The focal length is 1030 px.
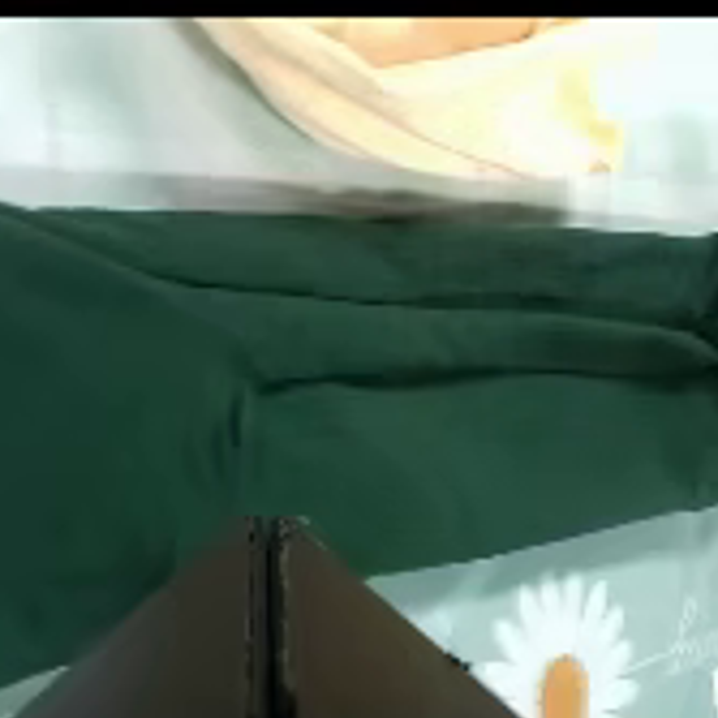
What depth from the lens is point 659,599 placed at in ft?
1.79

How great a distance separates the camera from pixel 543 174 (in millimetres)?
457

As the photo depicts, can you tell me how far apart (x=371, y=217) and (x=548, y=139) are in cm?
8.9

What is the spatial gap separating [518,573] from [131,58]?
0.28 metres

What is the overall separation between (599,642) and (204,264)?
28.5cm

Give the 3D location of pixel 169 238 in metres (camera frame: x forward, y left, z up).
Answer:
(0.347, 0.064, 0.041)

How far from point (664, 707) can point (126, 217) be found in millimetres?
381

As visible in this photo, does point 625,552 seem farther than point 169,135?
Yes

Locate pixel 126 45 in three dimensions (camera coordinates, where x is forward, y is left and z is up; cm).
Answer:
(35.5, 8.0, 10.9)

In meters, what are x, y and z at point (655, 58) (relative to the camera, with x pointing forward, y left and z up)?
(0.602, -0.166, 0.169)

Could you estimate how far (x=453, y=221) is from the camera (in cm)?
46.5

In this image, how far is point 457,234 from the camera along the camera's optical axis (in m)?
0.45

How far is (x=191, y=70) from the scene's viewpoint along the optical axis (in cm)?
37.4

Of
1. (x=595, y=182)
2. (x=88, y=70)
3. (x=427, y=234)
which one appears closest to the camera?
(x=88, y=70)

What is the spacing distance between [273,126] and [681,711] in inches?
14.63

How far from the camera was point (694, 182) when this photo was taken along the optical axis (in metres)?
0.61

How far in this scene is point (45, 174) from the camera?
329mm

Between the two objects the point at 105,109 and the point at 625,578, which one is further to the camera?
the point at 625,578

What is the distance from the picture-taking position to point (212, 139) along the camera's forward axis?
37.7 cm

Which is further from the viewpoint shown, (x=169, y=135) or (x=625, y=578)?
(x=625, y=578)

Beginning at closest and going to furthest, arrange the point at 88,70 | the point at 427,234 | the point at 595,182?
the point at 88,70
the point at 427,234
the point at 595,182

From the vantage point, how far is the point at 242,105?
0.39 meters

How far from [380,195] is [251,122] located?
0.07 m
